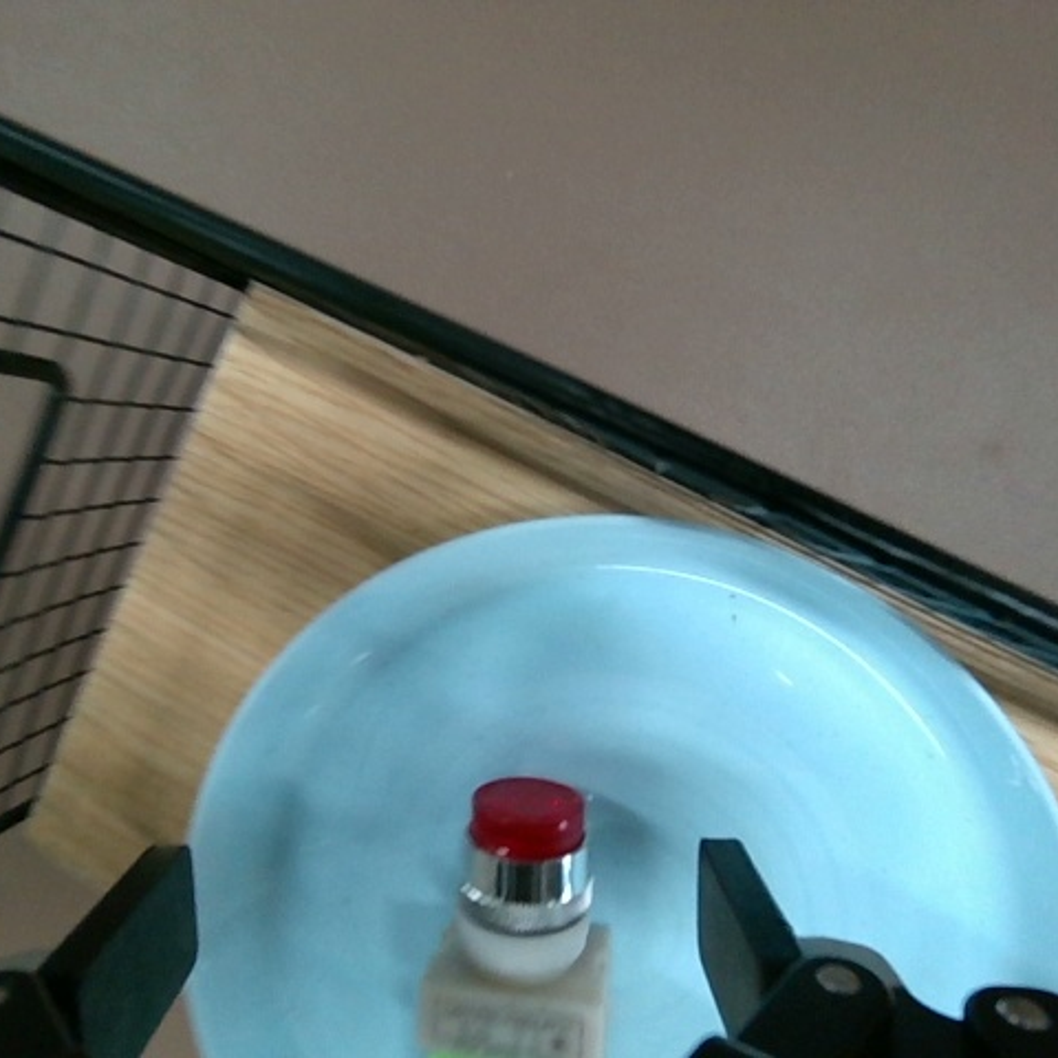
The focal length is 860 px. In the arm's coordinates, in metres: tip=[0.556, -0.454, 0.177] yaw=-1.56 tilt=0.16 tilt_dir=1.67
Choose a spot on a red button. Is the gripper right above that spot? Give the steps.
Red button: pixel (530, 821)
Where the gripper would land: (462, 838)
Gap right in the picture ≈ 0.014 m
Gap up in the picture ≈ 0.004 m
Picture right, in the arm's axes = (cos(yaw), sin(yaw)) = (cos(-1.56), sin(-1.56)) = (0.011, -1.000)
Picture up, in the arm's axes = (-sin(yaw), cos(yaw)) = (1.000, 0.011)
Move = gap right × picture right + gap up × picture up = 0.014 × (0.011, -1.000) + 0.004 × (1.000, 0.011) = (0.004, -0.014) m
New position = tip + move = (0.556, -0.454) + (0.004, -0.014) = (0.560, -0.468) m
Distance to move = √(0.004² + (-0.014)²) = 0.015 m
Lined up (within 0.02 m)? 0.015 < 0.02, so yes
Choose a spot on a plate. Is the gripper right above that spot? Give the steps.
Plate: pixel (691, 673)
Where the gripper would land: (462, 838)
Gap right in the picture ≈ 0.046 m
Gap up in the picture ≈ 0.030 m
Picture right, in the arm's axes = (cos(yaw), sin(yaw)) = (cos(-1.56), sin(-1.56)) = (0.011, -1.000)
Picture up, in the arm's axes = (-sin(yaw), cos(yaw)) = (1.000, 0.011)
Move = gap right × picture right + gap up × picture up = 0.046 × (0.011, -1.000) + 0.030 × (1.000, 0.011) = (0.031, -0.046) m
New position = tip + move = (0.556, -0.454) + (0.031, -0.046) = (0.587, -0.500) m
Distance to move = √(0.031² + (-0.046)²) = 0.055 m
Lined up (within 0.02 m)? 0.055 ≥ 0.02, so no
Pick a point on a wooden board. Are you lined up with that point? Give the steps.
Wooden board: pixel (338, 457)
Where the gripper would land: (462, 838)
Gap right in the picture ≈ -0.032 m
Gap up in the picture ≈ 0.077 m
Picture right, in the arm's axes = (cos(yaw), sin(yaw)) = (cos(-1.56), sin(-1.56)) = (0.011, -1.000)
Picture up, in the arm's axes = (-sin(yaw), cos(yaw)) = (1.000, 0.011)
Move = gap right × picture right + gap up × picture up = -0.032 × (0.011, -1.000) + 0.077 × (1.000, 0.011) = (0.077, 0.033) m
New position = tip + move = (0.556, -0.454) + (0.077, 0.033) = (0.633, -0.421) m
Distance to move = √(0.077² + 0.033²) = 0.084 m
Lined up (within 0.02 m)? 0.084 ≥ 0.02, so no
